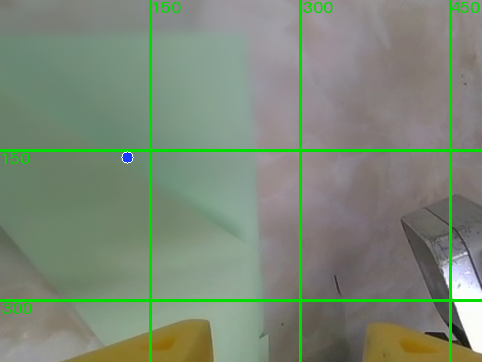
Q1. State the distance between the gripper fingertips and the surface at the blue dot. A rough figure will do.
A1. around 7 cm

